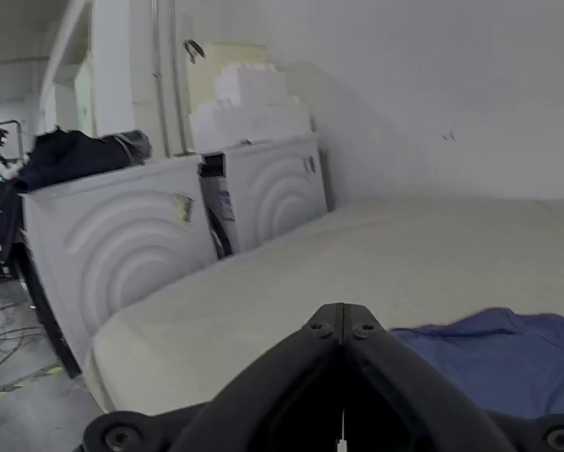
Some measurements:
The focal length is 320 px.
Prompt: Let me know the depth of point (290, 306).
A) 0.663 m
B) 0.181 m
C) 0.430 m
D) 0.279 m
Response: A

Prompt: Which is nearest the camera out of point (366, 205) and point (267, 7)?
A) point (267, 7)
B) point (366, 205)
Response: B

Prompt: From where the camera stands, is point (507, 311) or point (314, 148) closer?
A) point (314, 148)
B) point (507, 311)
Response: B

